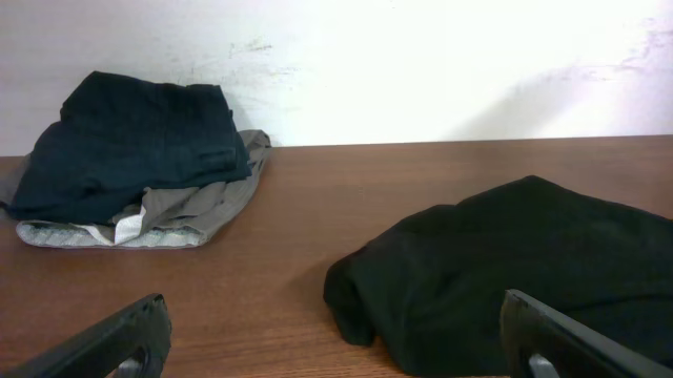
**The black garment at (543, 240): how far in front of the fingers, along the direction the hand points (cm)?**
22.7

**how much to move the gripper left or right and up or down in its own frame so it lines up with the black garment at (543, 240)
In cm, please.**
right 21.7; down 13.3

